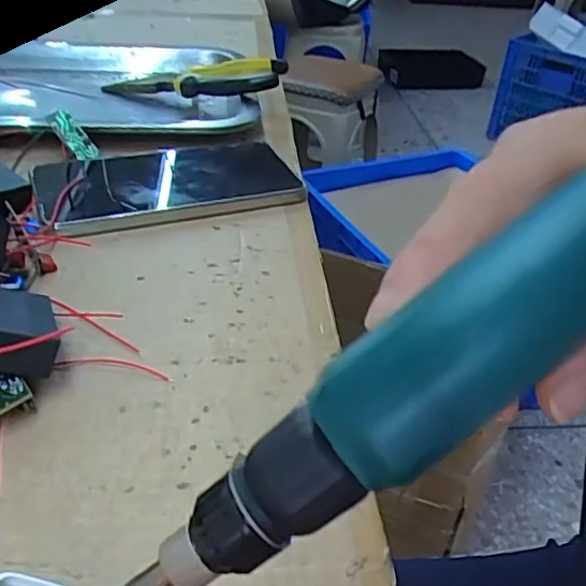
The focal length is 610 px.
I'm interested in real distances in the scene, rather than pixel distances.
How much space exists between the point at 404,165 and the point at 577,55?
123.0 centimetres

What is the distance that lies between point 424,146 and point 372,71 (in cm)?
80.5

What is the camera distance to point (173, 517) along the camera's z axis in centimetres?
21.0

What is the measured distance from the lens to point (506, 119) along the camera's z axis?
8.781 ft

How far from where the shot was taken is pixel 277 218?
385mm

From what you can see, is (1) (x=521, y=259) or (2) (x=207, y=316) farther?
(2) (x=207, y=316)

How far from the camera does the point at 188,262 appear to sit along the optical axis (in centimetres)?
33.4

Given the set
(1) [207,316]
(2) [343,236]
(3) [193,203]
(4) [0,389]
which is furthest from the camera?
(2) [343,236]

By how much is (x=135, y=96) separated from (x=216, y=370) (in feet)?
1.151

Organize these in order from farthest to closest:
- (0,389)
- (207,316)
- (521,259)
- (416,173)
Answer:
(416,173) > (207,316) > (0,389) > (521,259)

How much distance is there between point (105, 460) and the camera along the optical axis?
22.8cm

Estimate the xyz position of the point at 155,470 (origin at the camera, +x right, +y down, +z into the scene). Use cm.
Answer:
(-5.1, 6.6, 22.6)

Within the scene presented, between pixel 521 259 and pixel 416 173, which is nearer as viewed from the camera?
pixel 521 259

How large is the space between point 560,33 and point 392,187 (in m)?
1.312

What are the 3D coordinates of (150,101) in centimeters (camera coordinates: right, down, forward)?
(-12.5, -16.8, 53.5)

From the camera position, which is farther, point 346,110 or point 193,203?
point 346,110

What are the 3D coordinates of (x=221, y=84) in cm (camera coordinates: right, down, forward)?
(-5.8, -17.1, 50.0)

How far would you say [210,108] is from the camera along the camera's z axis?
51.8cm

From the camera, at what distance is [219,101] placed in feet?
1.668

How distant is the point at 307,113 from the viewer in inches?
65.04

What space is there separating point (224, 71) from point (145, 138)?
0.375 ft

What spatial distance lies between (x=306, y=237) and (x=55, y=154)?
19.5cm

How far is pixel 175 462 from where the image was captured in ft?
0.750
